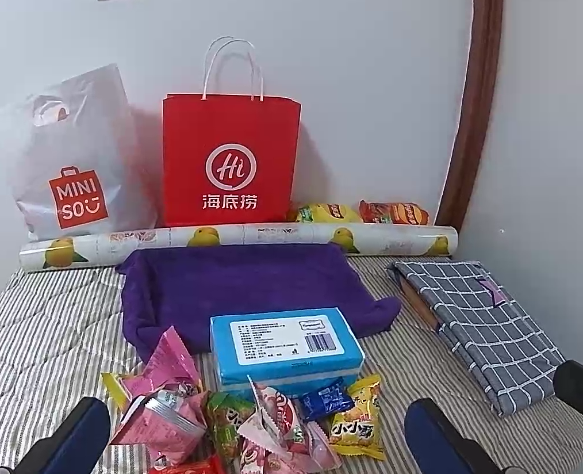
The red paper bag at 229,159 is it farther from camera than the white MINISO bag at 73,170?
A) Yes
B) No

A)

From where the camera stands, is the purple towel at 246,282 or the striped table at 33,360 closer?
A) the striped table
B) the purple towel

A)

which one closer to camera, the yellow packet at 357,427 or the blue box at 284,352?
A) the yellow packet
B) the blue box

A)

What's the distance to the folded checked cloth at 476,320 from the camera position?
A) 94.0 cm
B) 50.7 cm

B)

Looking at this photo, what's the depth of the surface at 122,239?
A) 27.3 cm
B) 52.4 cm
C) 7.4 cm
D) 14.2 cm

B)

